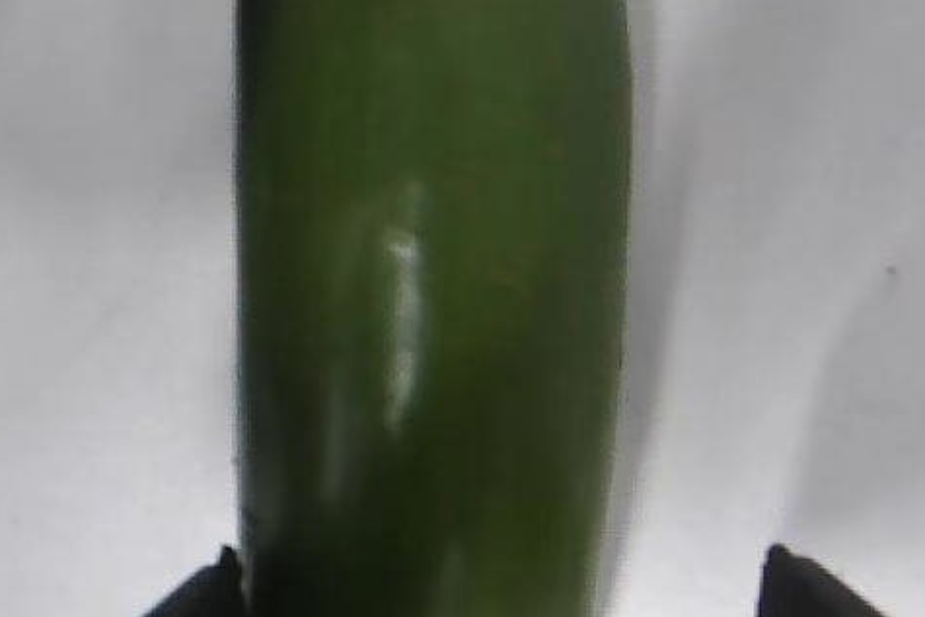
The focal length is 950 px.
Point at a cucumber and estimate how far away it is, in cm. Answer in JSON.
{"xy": [431, 384], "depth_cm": 10.0}
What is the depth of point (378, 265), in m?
0.10
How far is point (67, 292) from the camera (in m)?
0.15
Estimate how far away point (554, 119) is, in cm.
9.8
